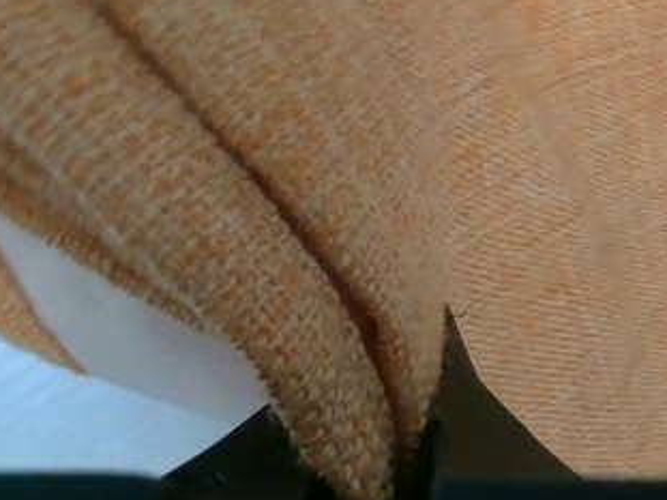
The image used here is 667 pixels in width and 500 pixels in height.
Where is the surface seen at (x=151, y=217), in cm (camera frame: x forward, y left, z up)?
(8.3, 1.7, 0.3)

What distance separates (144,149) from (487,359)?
13.9 centimetres

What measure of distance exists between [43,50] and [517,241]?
138 millimetres

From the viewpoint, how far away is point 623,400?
0.229 m

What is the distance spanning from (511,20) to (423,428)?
0.403ft

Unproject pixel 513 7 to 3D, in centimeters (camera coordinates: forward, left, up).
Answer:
(18.6, -4.1, 5.5)

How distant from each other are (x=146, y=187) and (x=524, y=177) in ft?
0.424

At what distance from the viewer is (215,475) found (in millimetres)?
79

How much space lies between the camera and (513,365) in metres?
0.209

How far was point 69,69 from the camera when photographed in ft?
0.270

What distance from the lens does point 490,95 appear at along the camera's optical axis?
18.6 cm

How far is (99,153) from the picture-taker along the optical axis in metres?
0.083

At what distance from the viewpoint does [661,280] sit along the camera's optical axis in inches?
8.84

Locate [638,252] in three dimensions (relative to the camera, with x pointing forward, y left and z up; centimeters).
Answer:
(21.8, -8.2, -0.1)

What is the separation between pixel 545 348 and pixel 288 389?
138 mm

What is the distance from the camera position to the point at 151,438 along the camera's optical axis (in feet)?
0.727

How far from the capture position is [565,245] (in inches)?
8.12
